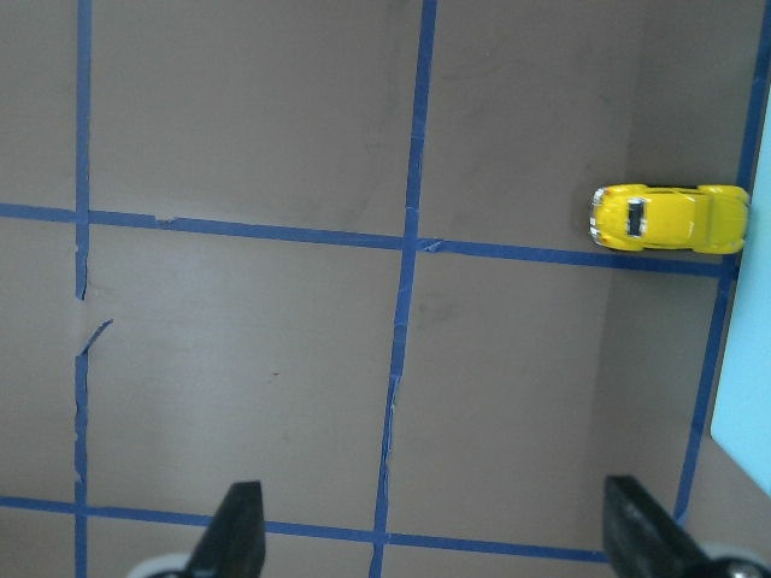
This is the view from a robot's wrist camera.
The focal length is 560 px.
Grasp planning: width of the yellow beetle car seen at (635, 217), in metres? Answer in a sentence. In reality, the yellow beetle car seen at (635, 217) is 0.043 m wide.
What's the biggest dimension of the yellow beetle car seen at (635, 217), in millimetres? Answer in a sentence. The overall length of the yellow beetle car seen at (635, 217) works out to 108 mm.
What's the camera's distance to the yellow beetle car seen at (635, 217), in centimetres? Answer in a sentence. The yellow beetle car seen at (635, 217) lies at roughly 38.2 cm from the camera.
